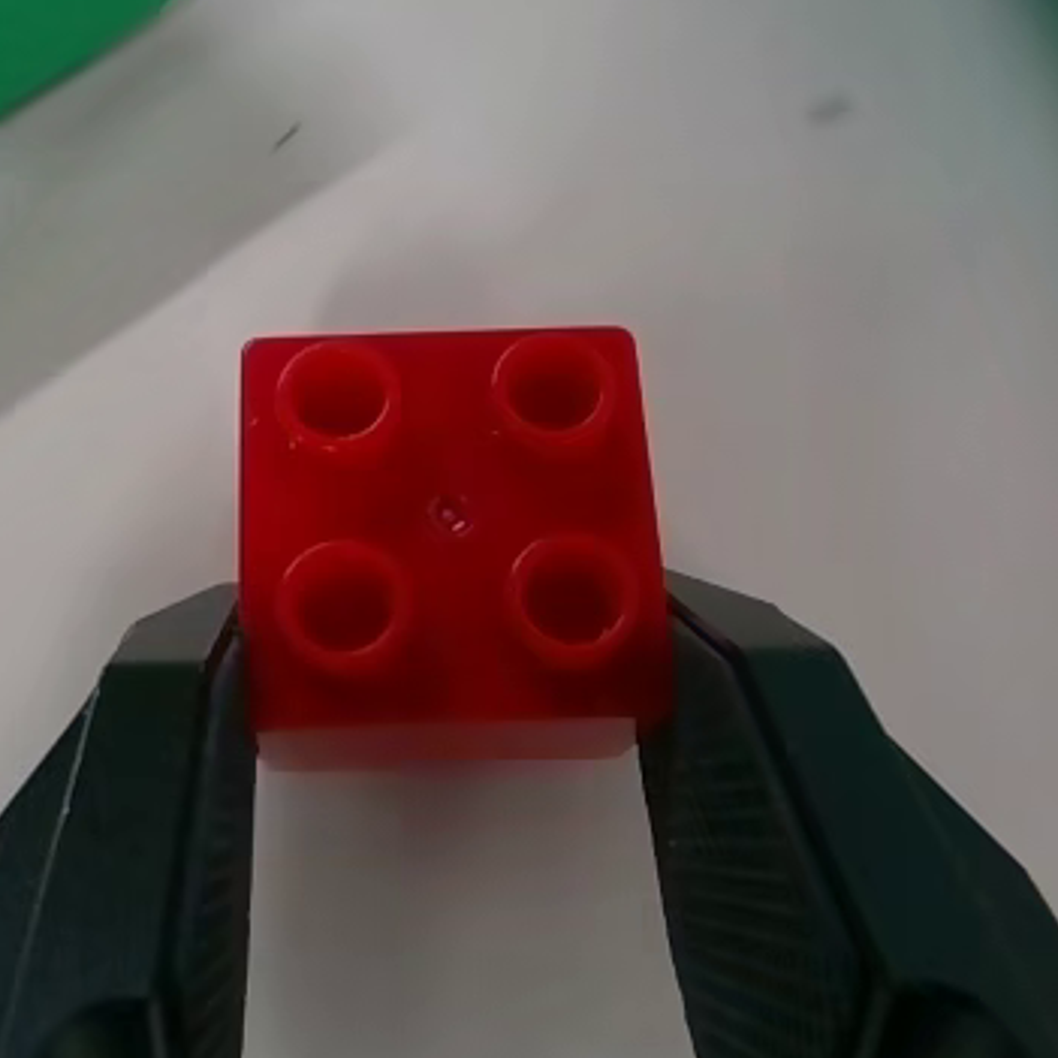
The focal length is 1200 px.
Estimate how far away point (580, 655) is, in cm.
8.3
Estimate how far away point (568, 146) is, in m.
0.142
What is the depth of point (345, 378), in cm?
9.2
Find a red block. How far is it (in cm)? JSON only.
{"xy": [450, 550], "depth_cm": 8.7}
